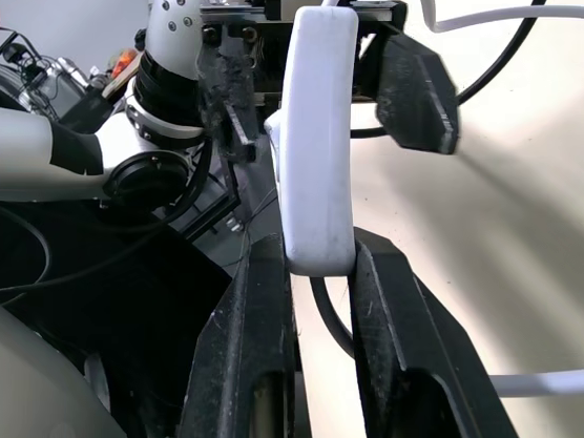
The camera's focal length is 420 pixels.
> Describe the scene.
A dark gripper in the foreground holds the end of a long white object, with another dark gripper near the object's other end. A white and black robot arm is on the left, and cables run over a pale surface on the right. Some cluttered equipment is visible in the background at the upper left.
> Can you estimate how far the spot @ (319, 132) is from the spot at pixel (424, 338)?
4.3 centimetres
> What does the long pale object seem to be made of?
Smooth white plastic
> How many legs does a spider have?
Eight legs
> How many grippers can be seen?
There are two grippers, one at the bottom and one at the top.
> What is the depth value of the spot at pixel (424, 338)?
6.3 centimetres
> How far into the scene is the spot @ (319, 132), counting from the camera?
8.4 centimetres
